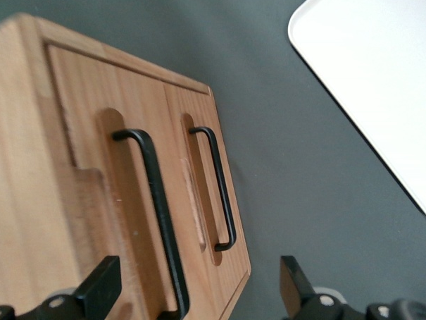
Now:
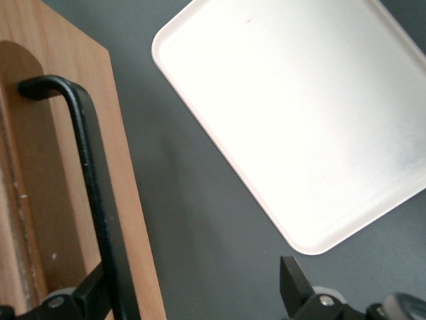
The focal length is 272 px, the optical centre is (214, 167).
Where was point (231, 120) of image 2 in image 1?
[369, 92]
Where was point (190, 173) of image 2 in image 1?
[322, 145]
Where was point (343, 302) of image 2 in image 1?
on the gripper
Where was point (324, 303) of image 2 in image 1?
on the gripper
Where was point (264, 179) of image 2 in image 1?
[402, 150]
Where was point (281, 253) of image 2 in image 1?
[415, 222]
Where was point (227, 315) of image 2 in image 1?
[352, 276]
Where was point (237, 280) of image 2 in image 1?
[366, 245]
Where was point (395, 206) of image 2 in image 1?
out of view
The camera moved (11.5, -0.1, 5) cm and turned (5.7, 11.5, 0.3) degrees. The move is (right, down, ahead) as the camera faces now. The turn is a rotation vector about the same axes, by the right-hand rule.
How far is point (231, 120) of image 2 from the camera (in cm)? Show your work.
In image 1: (369, 92)
Lens distortion: small
With the camera's turn undone = (369, 92) rotated by (-5.7, -11.5, -0.3) degrees = (301, 125)
Shift in x = 301 - 231 = 70 px
Pixels from centre = 301 - 214 = 87 px
Depth = (focal length * move right - pixels from centre * move ahead) / shift = (272 * 11.5 - 87 * 5) / 70 = (3128 - 435) / 70 = 2693 / 70 = 38.5 cm
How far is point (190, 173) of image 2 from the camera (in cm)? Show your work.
In image 1: (322, 145)
Lens distortion: small
With the camera's turn undone = (322, 145) rotated by (-5.7, -11.5, -0.3) degrees = (262, 172)
Shift in x = 262 - 190 = 72 px
Pixels from centre = 262 - 214 = 48 px
Depth = (focal length * move right - pixels from centre * move ahead) / shift = (272 * 11.5 - 48 * 5) / 72 = (3128 - 240) / 72 = 2888 / 72 = 40.1 cm
